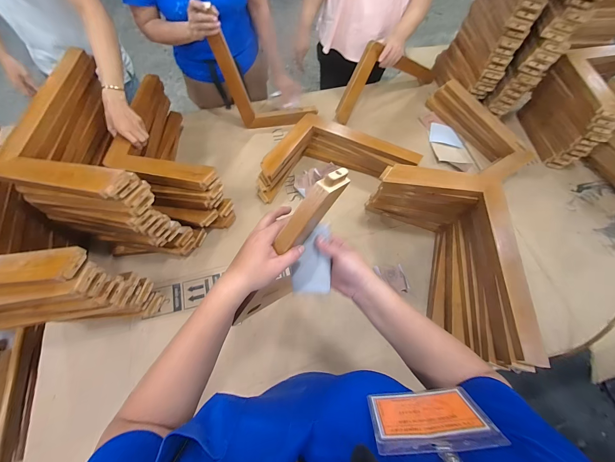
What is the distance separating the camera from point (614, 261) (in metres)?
0.890

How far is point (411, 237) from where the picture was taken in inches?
36.25

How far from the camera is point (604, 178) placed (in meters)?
1.007

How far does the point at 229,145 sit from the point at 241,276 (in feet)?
2.890

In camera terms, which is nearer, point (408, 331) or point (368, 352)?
point (408, 331)

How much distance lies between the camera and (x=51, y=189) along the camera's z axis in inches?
24.30

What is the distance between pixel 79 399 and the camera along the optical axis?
816 millimetres

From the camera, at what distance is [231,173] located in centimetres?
104.6

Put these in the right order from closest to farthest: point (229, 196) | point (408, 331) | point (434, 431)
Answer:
1. point (434, 431)
2. point (408, 331)
3. point (229, 196)

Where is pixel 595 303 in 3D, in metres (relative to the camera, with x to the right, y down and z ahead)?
(0.901, 0.226, 0.844)

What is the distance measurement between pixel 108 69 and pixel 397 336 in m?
0.995

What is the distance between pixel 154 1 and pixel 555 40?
48.30 inches

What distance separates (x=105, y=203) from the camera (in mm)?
628

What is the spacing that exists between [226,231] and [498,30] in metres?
1.149

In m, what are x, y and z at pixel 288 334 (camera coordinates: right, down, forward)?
(-0.059, 0.314, 0.818)

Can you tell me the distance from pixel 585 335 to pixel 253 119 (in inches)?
51.57

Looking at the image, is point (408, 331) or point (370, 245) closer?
point (408, 331)

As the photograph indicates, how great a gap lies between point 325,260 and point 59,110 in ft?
2.723

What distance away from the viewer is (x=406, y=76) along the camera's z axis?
1295mm

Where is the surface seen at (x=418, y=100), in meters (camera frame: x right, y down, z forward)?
(0.490, -0.571, 1.185)

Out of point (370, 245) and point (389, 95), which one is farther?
point (389, 95)

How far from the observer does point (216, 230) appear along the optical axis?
0.952 meters

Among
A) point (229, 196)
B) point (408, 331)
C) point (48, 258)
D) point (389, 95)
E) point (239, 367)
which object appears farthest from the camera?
point (389, 95)
